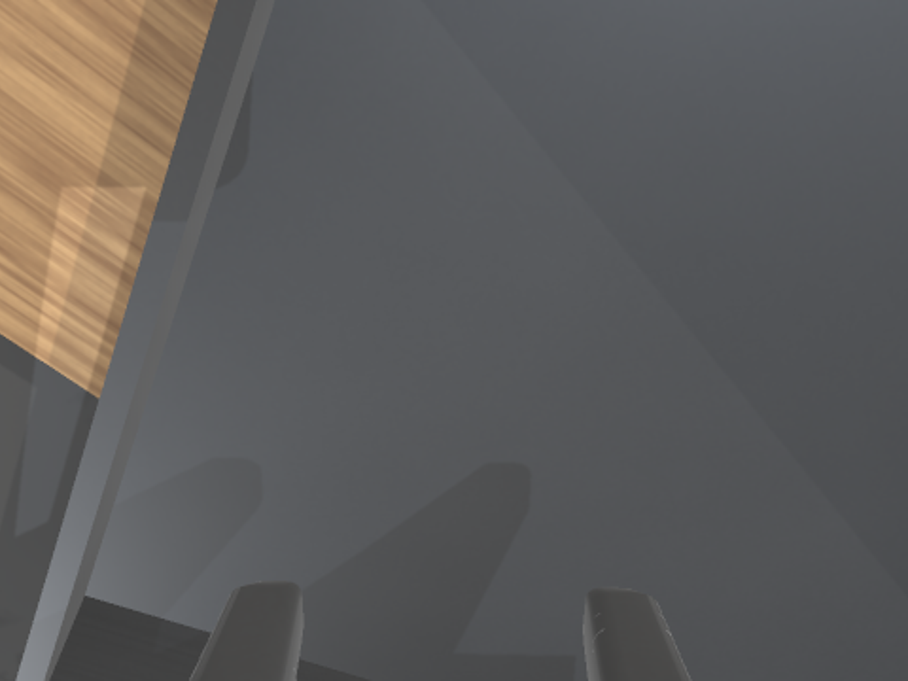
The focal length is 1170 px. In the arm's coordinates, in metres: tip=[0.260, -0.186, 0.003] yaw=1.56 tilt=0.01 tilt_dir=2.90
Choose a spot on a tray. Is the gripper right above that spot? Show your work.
Tray: at (581, 345)
Spot straight below the gripper: (446, 418)
Offset right in the picture ~ 0.016 m
Offset up in the picture ~ 0.010 m
Picture right, in the arm's axes = (cos(yaw), sin(yaw)) = (cos(1.56), sin(1.56)) = (0.011, 1.000)
Picture up, in the arm's axes = (-sin(yaw), cos(yaw)) = (-1.000, 0.011)
Move = offset right * picture right + offset up * picture up = 0.016 * (0.011, 1.000) + 0.010 * (-1.000, 0.011) = (-0.010, 0.016) m
Target = tip + move = (0.260, -0.186) + (-0.010, 0.016) = (0.250, -0.170) m
Distance to move = sqrt((-0.010)**2 + 0.016**2) = 0.019 m
Lined up (within 0.02 m)? 0.019 < 0.02, so yes
